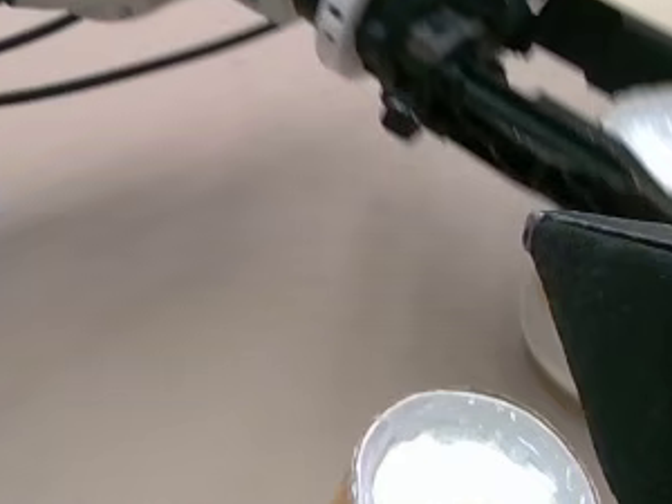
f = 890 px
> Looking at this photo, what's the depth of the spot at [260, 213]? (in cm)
36.0 cm
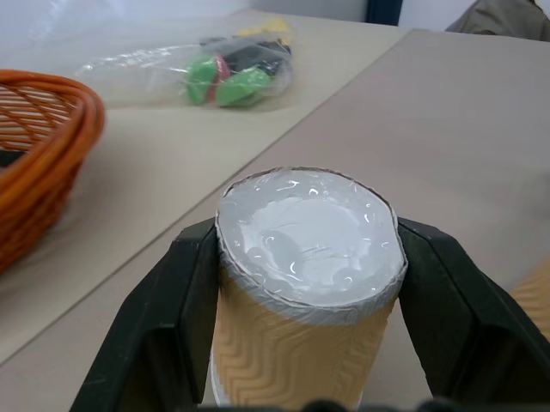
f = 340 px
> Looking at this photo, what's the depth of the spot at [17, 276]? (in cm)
20.5 cm
